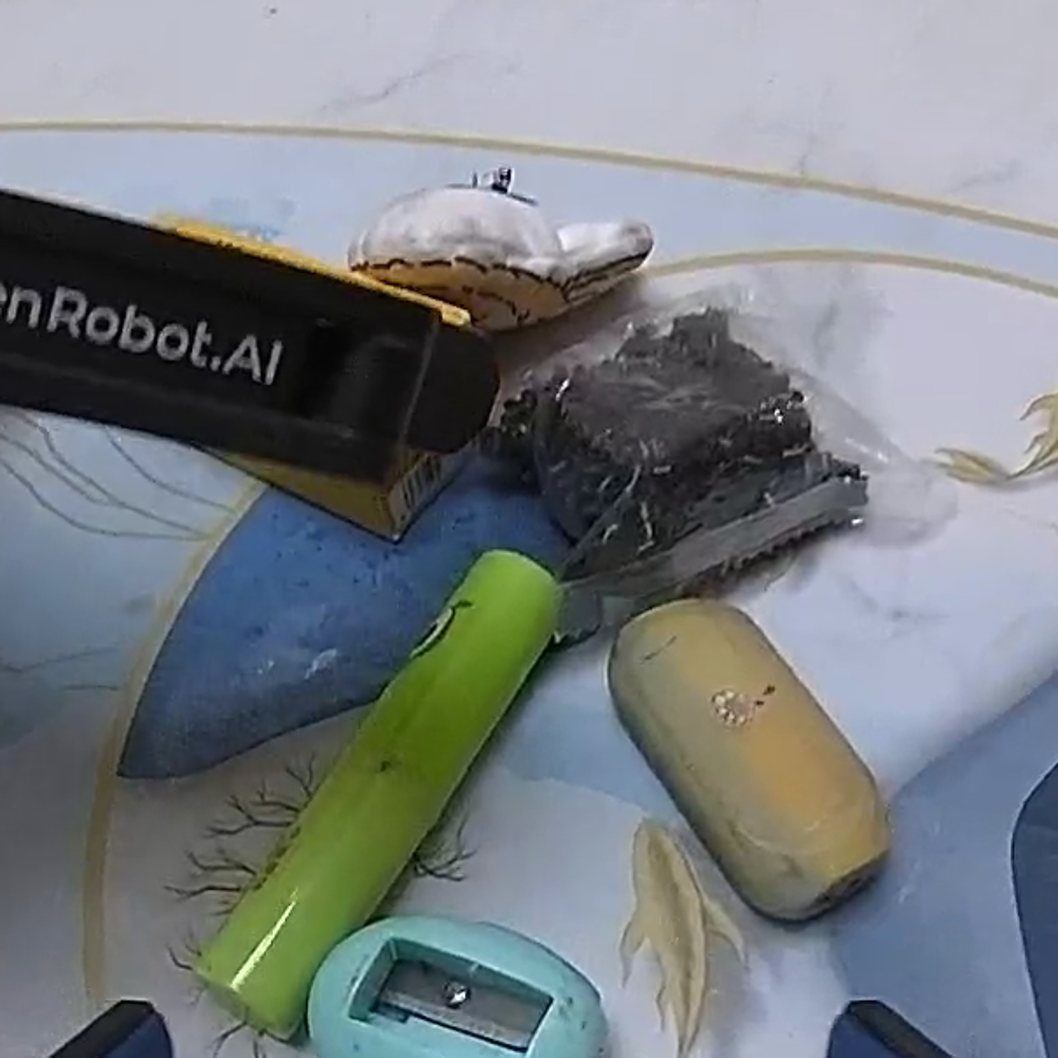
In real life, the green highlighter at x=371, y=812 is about 8.1 centimetres long.
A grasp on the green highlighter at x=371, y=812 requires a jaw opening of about 1.7 centimetres.
